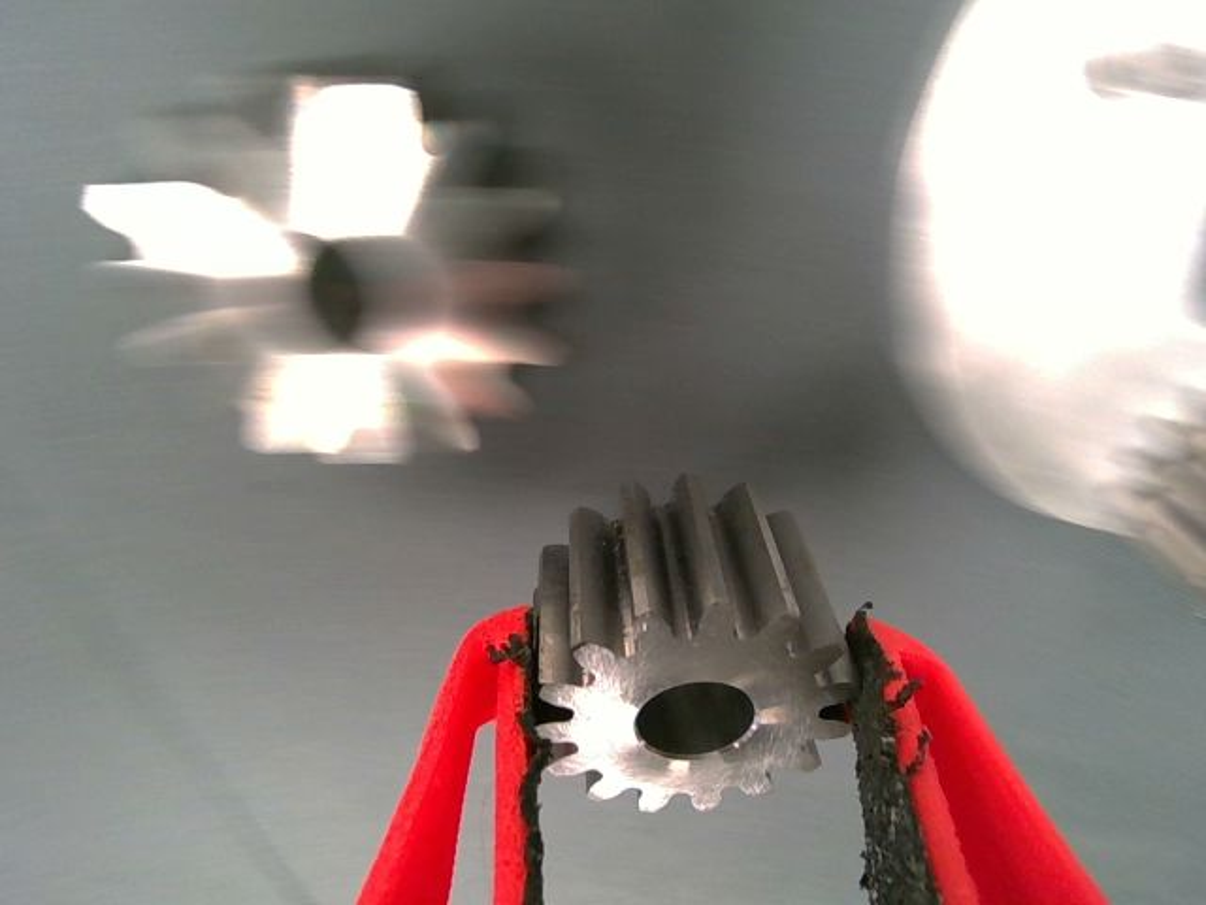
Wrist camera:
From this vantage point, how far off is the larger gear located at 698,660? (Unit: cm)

It's 8.4 cm away.

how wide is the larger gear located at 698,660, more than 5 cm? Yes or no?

no

